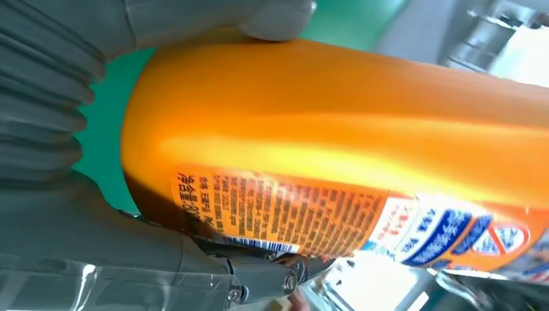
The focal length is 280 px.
- the bottle at (336, 148) depth value (millimetres): 74
- camera depth of pixel (302, 144) (millimetres): 74
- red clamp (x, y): Red clamp not found
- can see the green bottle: False
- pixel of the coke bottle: Coke bottle not visible
